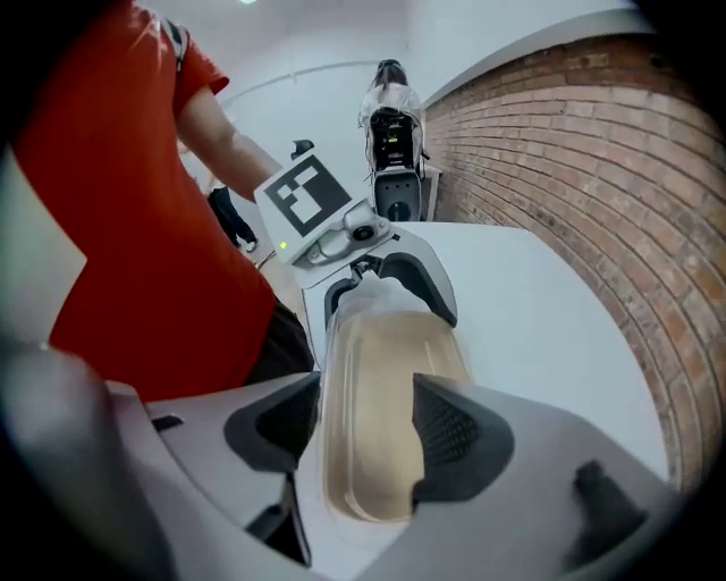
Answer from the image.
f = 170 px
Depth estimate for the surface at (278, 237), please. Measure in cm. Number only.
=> 12.1
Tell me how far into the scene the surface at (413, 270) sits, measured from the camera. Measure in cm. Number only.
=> 17.3
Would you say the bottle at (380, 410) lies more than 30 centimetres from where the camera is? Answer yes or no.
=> No.
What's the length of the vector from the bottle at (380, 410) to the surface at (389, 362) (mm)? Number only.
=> 47
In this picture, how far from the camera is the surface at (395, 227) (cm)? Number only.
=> 16.2
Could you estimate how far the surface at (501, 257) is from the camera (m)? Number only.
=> 0.335
